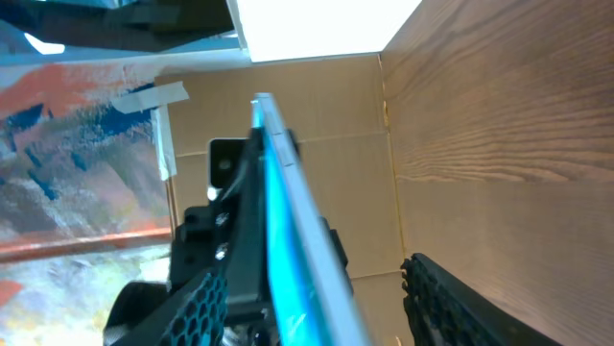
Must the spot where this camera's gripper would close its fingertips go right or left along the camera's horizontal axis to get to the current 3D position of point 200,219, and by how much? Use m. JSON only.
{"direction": "left", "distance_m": 0.059}

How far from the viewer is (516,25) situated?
1.220ft

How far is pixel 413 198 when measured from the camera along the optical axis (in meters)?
0.739

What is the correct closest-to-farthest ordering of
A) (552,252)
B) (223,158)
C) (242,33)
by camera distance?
(223,158) → (552,252) → (242,33)

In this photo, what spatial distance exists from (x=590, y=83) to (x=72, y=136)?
995 mm

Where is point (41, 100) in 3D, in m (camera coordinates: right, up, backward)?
(-0.668, 0.181, -0.784)

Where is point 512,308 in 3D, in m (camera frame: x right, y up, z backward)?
(0.297, -0.194, -0.439)

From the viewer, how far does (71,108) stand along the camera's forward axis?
31.07 inches

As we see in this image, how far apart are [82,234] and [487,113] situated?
0.926m

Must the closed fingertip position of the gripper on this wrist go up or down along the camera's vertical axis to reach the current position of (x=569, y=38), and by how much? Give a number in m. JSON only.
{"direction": "up", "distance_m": 0.167}

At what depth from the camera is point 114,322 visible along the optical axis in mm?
194

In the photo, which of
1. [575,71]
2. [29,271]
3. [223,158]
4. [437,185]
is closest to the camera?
[223,158]

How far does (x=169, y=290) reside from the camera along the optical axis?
169 mm

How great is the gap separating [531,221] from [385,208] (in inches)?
18.33

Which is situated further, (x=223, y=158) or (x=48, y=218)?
(x=48, y=218)

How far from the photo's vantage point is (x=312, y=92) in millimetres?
843

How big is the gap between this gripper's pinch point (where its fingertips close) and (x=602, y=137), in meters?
0.348

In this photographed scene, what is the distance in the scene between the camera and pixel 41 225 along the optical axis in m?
0.776

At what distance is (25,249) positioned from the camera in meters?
0.771

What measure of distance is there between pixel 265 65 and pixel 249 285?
783 millimetres

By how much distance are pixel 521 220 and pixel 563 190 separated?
7.9 cm

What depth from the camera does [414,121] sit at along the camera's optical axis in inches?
26.95

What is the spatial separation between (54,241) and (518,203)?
0.993m

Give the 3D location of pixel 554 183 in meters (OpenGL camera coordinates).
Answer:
(0.281, -0.013, -0.347)

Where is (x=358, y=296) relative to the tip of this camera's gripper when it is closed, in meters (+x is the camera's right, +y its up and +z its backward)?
(0.146, -0.301, -0.742)

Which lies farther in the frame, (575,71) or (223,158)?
(575,71)

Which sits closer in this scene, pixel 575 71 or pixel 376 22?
pixel 575 71
